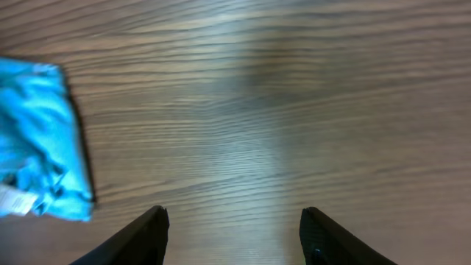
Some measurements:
sideways offset the small white label vs gripper
Report lengths in meters.
0.241 m to the left to line up with the small white label.

What is the remaining forward travel for the fingers to reach the small white label, in meters?
I'd say 0.134 m.

